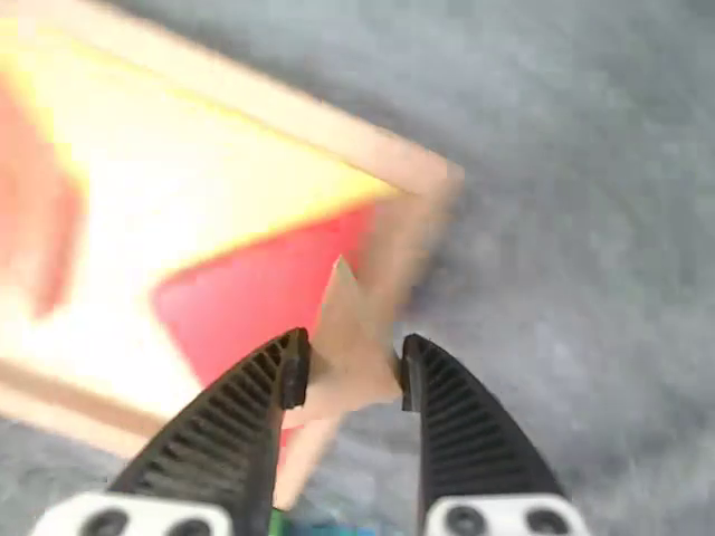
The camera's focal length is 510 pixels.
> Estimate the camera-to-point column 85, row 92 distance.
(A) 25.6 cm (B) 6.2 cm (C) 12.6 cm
(C)
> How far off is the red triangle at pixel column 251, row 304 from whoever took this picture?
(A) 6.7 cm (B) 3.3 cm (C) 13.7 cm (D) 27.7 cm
(C)
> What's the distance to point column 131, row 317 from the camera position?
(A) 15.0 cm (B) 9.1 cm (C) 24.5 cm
(A)
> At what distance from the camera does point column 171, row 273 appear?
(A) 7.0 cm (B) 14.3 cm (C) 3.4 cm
(B)
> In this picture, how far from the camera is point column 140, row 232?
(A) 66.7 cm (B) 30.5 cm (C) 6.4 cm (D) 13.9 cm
(D)
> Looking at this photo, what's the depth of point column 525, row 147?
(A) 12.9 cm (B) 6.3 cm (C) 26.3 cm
(A)
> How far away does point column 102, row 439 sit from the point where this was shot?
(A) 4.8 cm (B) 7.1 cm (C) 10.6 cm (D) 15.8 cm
(D)
